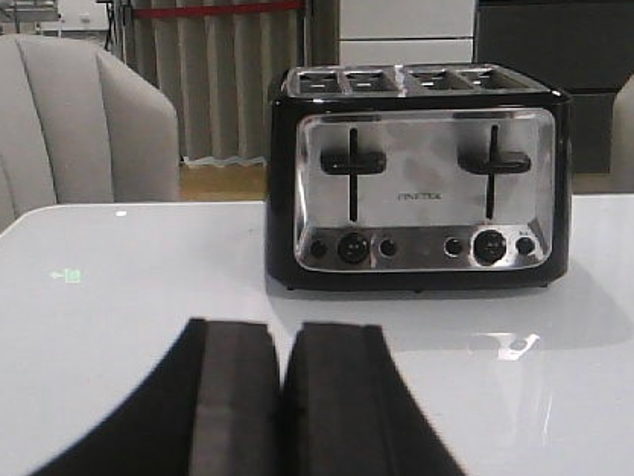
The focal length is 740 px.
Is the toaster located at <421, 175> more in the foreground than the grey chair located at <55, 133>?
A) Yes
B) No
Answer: A
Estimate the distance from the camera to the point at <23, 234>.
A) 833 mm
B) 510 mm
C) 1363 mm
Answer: A
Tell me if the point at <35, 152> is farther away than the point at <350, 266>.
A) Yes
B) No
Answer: A
